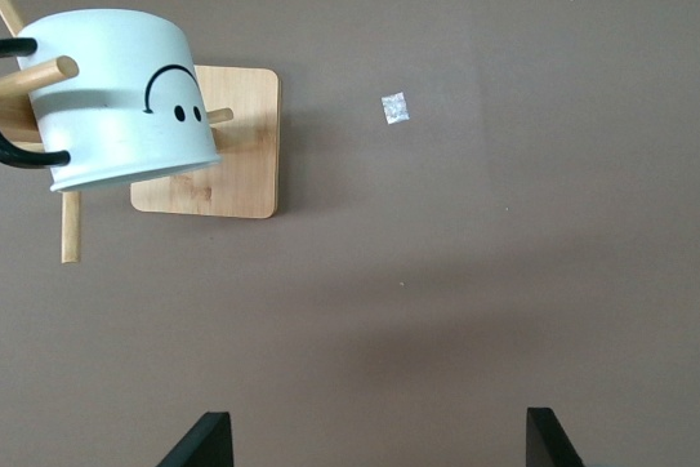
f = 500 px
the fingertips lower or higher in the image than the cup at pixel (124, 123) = Lower.
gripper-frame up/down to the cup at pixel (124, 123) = Up 11.1 cm.
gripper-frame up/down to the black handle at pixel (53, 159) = Up 9.2 cm.
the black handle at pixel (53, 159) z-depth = 25.8 cm.
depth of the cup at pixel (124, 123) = 26.6 cm.
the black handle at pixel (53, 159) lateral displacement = Left 17.8 cm.
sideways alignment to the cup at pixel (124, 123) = Left 14.5 cm.
